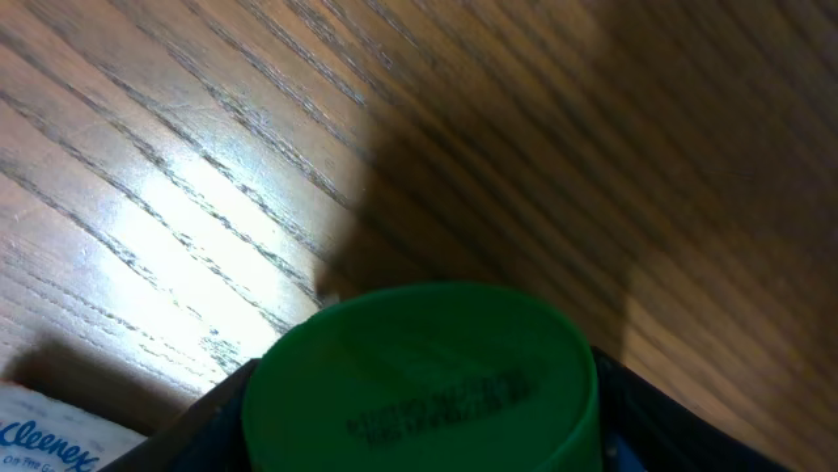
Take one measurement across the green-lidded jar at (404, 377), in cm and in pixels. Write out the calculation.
Physical span ≈ 6.5 cm
Opposite edges: (252, 377), (595, 377)
Apparent span = 595 − 252 = 343 px
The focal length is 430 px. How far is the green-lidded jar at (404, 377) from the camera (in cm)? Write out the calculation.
Distance from the camera = focal length × physical span ÷ apparent span = 430 × 6.5 ÷ 343 = 8.1 cm
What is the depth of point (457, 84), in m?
0.10
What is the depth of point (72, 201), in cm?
10.1
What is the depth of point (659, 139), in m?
0.10
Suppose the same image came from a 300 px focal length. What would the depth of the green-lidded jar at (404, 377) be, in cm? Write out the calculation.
Distance from the camera = focal length × physical span ÷ apparent span = 300 × 6.5 ÷ 343 = 5.7 cm
